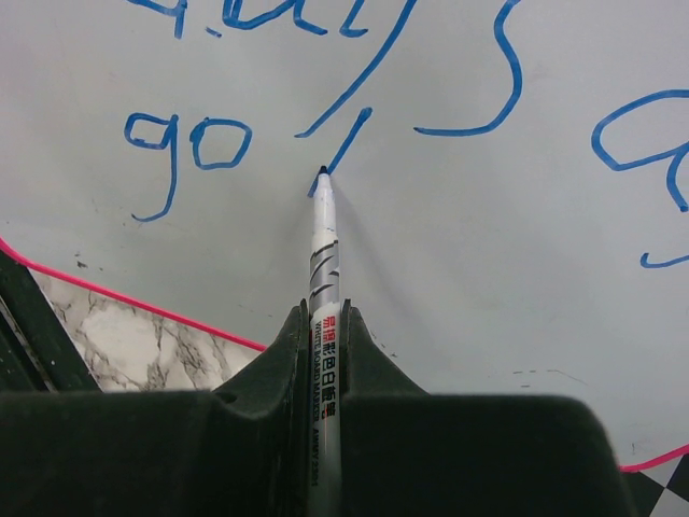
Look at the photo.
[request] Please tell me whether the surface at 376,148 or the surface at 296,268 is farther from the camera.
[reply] Looks like the surface at 296,268.
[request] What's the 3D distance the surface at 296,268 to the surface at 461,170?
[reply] The distance is about 8.9 cm.
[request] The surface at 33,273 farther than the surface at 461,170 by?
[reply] 13.1 cm farther.
